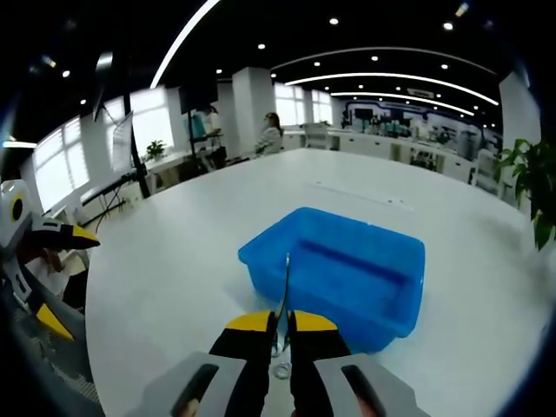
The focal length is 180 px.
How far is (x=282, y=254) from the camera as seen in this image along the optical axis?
22.7cm

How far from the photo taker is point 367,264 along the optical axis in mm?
204

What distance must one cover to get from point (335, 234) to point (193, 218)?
11.48 inches

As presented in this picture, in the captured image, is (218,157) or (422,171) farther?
(218,157)

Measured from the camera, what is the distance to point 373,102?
13.800 feet

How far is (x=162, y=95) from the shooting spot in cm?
280.0

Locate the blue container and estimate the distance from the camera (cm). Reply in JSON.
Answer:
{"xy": [347, 270], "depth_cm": 20.5}

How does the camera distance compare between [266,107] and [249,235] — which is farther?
[266,107]

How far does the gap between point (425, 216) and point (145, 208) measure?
73.3cm

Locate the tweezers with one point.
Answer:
[287,268]

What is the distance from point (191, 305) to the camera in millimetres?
176

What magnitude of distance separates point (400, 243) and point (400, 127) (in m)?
5.393

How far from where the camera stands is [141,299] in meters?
0.176

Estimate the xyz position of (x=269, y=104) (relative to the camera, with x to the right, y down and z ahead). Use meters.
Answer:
(-0.241, -2.813, 3.704)

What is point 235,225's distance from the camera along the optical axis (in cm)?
32.4

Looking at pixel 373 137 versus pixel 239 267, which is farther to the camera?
pixel 373 137

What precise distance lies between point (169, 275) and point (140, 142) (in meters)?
4.376

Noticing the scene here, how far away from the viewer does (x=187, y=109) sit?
54.68 inches

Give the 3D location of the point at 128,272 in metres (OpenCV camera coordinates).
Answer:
(-0.251, 0.081, 0.219)
